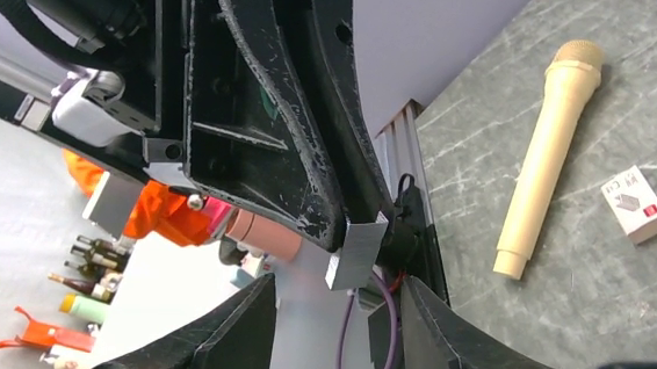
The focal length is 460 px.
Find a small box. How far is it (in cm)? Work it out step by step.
Position in the image: (640, 211)
Edge pixels: (614, 176), (656, 234)
Apparent span = √((656 − 614)² + (234 − 176)²) = 72 px
Real span ≈ 5.7 cm
Distance = focal length × real span ÷ apparent span = 460 × 5.7 ÷ 72 = 36.4 cm
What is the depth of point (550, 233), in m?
0.410
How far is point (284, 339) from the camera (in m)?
0.768
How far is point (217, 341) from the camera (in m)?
0.091
